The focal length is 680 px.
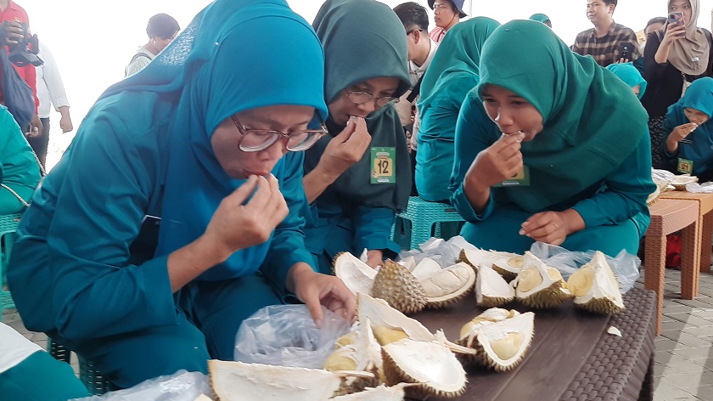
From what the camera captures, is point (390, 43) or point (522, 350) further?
point (390, 43)

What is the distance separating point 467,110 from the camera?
234cm

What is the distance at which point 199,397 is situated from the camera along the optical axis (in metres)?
0.82

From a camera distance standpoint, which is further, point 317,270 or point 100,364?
point 317,270

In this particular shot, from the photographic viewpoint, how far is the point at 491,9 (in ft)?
36.5

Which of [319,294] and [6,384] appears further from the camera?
[319,294]

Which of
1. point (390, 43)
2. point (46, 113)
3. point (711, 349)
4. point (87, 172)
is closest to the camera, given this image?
point (87, 172)

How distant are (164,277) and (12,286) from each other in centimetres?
36

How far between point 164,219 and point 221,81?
0.98 feet

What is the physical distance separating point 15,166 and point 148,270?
1500mm

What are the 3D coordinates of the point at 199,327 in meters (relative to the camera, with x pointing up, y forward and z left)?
(-0.29, 1.54, 0.35)

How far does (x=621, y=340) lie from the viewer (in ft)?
4.07

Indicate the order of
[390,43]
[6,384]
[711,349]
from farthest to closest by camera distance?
[711,349]
[390,43]
[6,384]

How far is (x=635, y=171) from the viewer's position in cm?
225

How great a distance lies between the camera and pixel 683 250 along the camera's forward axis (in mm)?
3725

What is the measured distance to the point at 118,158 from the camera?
4.13 feet

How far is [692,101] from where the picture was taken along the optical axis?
4.34 meters

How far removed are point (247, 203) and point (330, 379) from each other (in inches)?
16.5

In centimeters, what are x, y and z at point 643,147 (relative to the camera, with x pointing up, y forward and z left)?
(17, 224, -94)

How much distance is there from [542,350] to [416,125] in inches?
106

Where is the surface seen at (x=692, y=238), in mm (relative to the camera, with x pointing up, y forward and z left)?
(-204, 3693, -1808)

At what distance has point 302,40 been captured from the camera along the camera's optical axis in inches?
52.5

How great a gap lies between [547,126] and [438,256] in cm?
74
